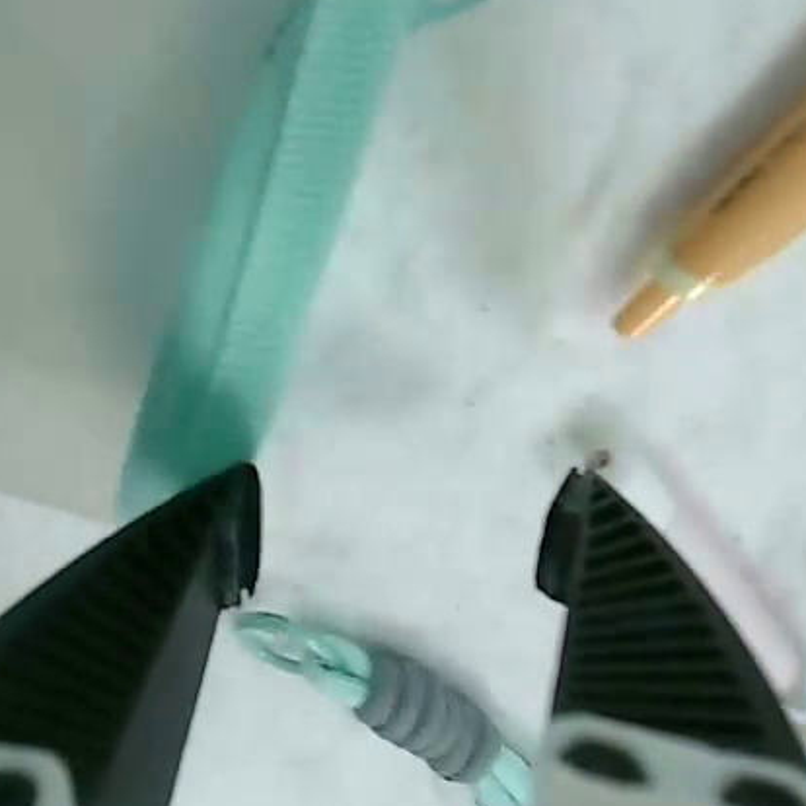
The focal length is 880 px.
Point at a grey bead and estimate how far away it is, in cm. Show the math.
Position in the image: (409, 705)
Edge pixels: (371, 681), (493, 760)
Span in pixels = √((493 − 371)² + (760 − 681)²) = 145 px
Physical span ≈ 3.3 cm
Distance from the camera = focal length × physical span / span in pixels = 880 × 3.3 / 145 = 20.0 cm
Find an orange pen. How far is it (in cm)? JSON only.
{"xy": [760, 191], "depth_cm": 11.8}
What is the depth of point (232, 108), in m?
0.123
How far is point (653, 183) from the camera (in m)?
0.121
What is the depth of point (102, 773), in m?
0.078
